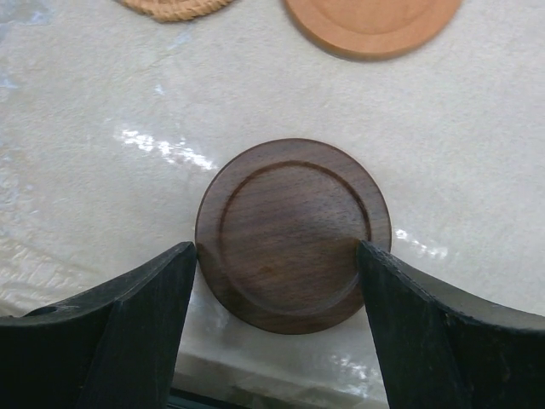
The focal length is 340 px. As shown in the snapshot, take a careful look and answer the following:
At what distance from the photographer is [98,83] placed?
0.161 metres

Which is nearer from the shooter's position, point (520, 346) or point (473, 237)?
point (520, 346)

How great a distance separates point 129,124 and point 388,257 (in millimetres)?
132

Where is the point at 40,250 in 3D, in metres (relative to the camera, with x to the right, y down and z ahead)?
(-0.116, 0.020, 0.160)

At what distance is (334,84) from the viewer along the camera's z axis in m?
0.160

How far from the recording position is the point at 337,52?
6.18 inches

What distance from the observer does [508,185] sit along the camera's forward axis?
159mm

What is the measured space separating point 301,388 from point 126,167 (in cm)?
13.5

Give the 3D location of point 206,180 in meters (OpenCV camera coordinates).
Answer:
(-0.035, -0.014, 0.160)

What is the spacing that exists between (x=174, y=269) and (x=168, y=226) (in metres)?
0.045

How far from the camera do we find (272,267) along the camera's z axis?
0.151m

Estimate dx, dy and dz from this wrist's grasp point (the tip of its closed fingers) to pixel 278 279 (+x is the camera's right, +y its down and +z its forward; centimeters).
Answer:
(0.1, 1.3, 0.1)

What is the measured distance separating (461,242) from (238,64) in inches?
5.38

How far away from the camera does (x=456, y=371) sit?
0.068m

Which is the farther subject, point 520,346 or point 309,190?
point 309,190

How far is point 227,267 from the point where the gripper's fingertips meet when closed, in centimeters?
2.3

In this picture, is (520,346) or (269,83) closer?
(520,346)

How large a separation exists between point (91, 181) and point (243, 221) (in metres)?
0.077

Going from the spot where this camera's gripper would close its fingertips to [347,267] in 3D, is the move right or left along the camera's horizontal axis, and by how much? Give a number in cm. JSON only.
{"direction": "right", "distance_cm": 3.2}

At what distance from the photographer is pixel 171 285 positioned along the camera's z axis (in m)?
0.116

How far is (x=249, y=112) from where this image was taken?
160mm

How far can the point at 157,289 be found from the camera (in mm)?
104

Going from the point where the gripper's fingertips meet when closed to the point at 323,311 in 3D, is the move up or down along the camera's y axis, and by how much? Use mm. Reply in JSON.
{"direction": "down", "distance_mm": 28}

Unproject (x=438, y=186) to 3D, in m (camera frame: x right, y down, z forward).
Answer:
(0.076, -0.011, 0.159)

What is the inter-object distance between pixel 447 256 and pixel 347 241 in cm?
5.1
